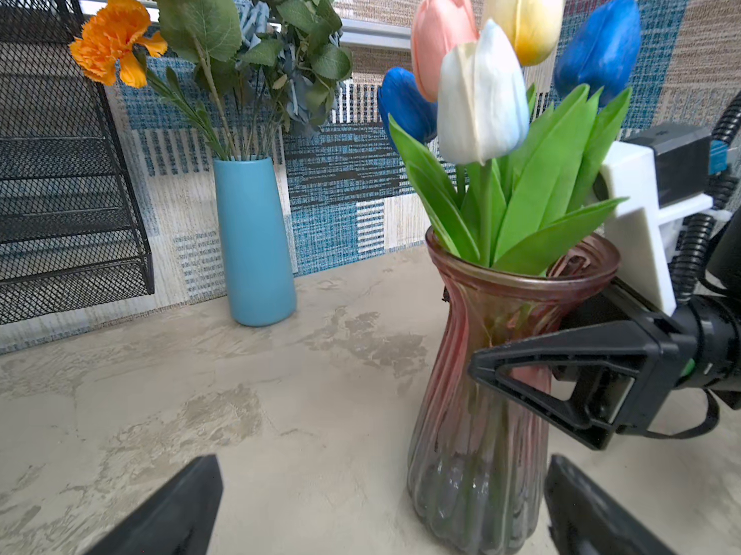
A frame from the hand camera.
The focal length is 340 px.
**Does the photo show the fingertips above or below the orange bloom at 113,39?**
The fingertips appear below the orange bloom at 113,39 in the photo.

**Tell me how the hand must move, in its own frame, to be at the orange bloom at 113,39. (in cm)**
Go 21.9 centimeters left, 13.1 centimeters up and 28.1 centimeters forward.

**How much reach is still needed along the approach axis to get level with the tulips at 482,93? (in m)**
Around 0.072 meters to go.

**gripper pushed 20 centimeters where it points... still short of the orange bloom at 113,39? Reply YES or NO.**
YES.

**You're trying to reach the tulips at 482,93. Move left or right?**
Should be right.

